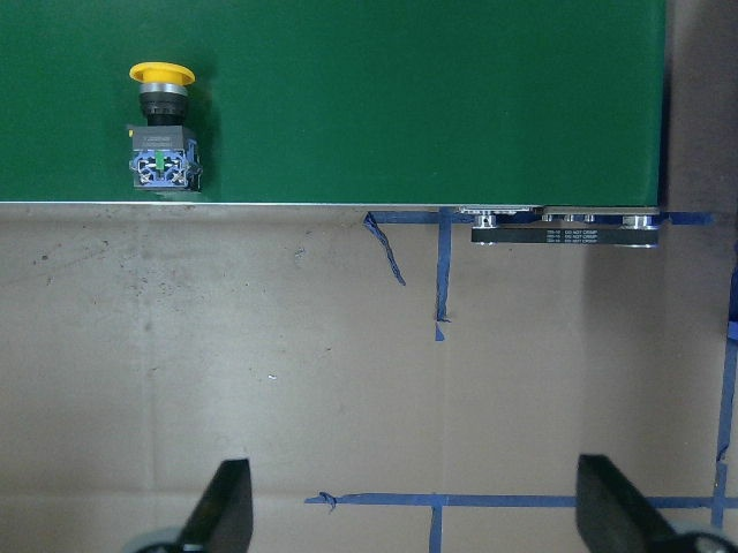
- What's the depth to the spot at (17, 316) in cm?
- ~44.7 centimeters
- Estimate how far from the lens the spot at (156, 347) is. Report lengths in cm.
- ~44.7 centimeters
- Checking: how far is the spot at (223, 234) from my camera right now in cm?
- ~43.7 centimeters
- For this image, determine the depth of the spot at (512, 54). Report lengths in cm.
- ~35.2 centimeters
